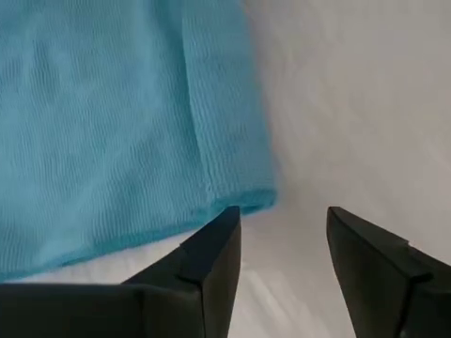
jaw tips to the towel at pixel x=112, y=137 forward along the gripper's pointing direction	97 millimeters
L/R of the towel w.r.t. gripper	left
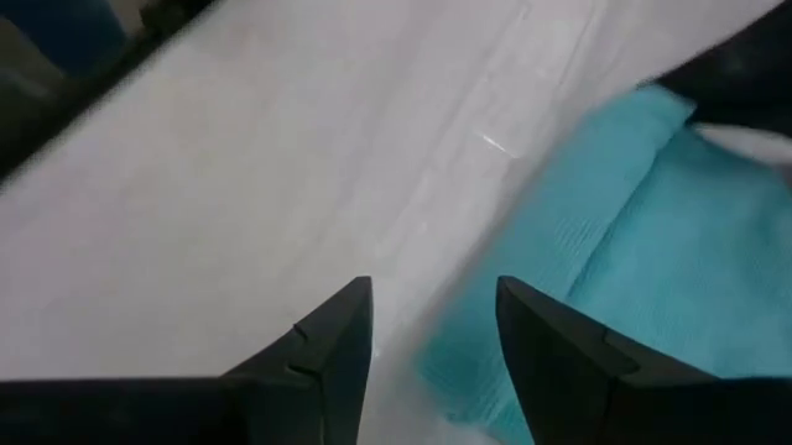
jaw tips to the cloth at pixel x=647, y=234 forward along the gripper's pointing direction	89 millimeters
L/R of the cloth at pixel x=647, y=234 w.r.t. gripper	right
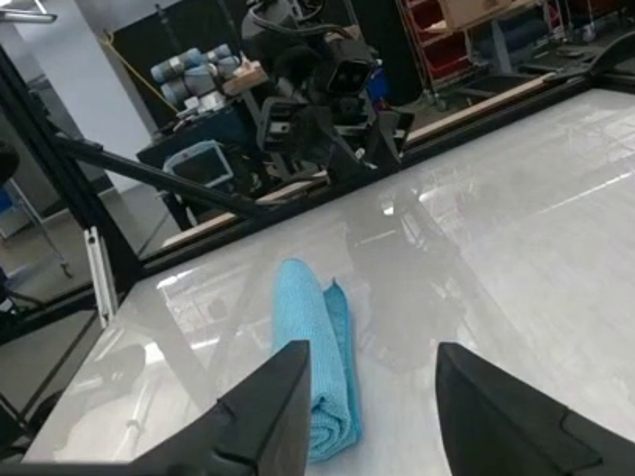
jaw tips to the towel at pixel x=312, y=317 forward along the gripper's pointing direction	231 millimeters
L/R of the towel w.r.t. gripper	left
